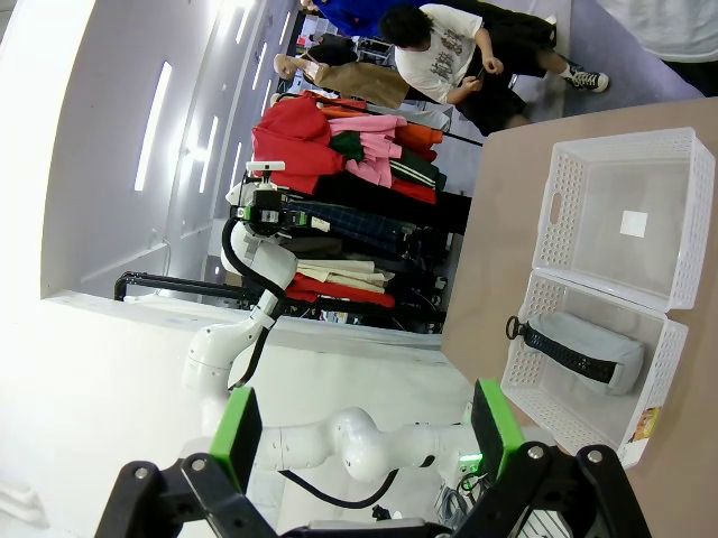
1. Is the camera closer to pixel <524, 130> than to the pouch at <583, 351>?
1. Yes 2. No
2
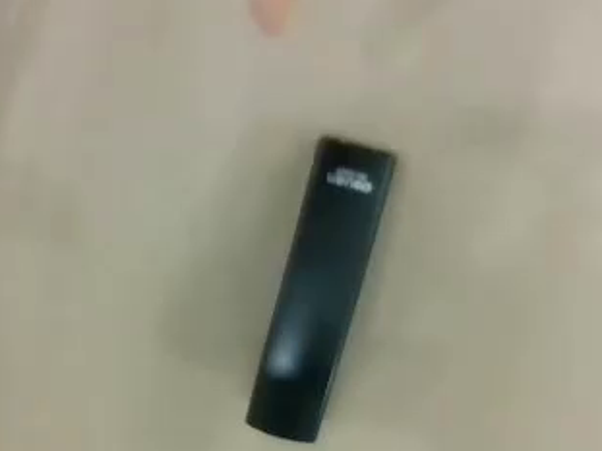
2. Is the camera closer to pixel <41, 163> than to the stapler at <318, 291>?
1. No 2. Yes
1
